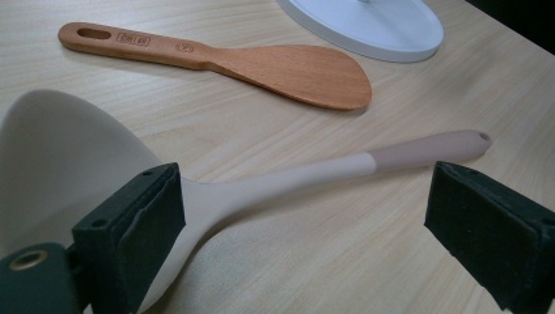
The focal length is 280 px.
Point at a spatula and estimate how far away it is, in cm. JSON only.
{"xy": [310, 73], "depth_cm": 22.2}
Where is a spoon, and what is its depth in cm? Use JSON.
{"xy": [66, 143], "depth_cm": 10.4}
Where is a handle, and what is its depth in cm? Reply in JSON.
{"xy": [85, 37], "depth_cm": 18.8}
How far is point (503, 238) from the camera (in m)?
0.06
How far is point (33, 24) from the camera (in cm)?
18.9
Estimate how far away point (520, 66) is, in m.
0.35
